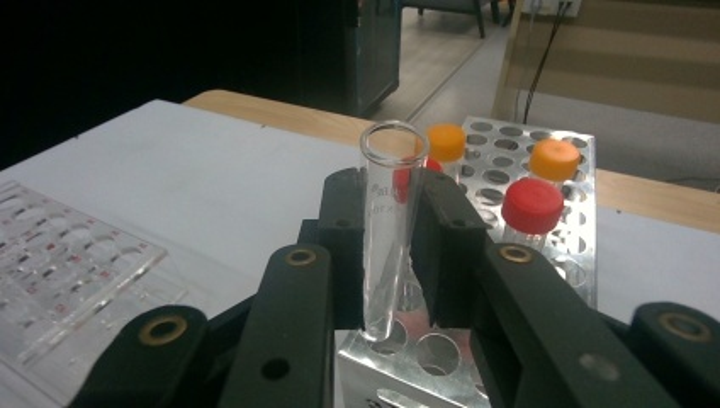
In this picture, how far from the camera is the spot at pixel (612, 136)? A rough figure will do. 70 inches
Say the depth of the spot at pixel (503, 102). A rough figure will do. 58 inches
what is distance of the spot at pixel (405, 80) to the camera
A rough figure will do. 95 inches
Give the range difference of the spot at pixel (388, 283) relative to the spot at pixel (184, 337). A rough figure will do. 2 inches
Report the depth value at the spot at pixel (601, 294). A rough figure will do. 10 inches
How much distance separates the camera from the spot at pixel (479, 260)? A rough figure will do. 3 inches
